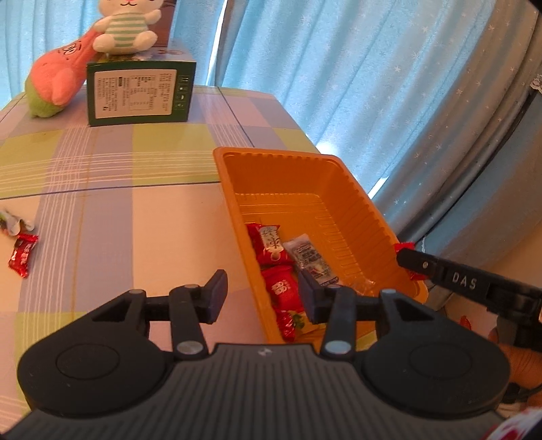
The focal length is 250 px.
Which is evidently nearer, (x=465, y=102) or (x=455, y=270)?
(x=455, y=270)

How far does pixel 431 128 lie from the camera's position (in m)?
0.86

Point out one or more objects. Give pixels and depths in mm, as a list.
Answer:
- table [102,210]: 283 mm

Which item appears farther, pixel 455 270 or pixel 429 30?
pixel 429 30

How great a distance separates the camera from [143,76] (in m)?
0.36

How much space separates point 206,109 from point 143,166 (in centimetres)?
25.0

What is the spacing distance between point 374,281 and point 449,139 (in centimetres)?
97.6

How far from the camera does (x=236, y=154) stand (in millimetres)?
337

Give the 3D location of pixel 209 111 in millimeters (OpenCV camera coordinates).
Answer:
(-124, -230, 528)

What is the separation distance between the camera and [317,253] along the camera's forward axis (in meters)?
0.31

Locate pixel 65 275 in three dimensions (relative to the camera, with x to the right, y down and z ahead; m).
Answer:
(-0.221, 0.068, 0.211)

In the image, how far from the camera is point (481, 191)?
2.651 ft

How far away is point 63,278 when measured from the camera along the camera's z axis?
0.683ft

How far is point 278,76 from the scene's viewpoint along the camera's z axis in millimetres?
716

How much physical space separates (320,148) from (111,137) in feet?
2.49

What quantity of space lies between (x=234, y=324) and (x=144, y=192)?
213 millimetres

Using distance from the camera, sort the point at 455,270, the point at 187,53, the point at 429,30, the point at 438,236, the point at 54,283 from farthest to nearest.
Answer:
the point at 438,236, the point at 429,30, the point at 187,53, the point at 54,283, the point at 455,270

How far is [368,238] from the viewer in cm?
34.1
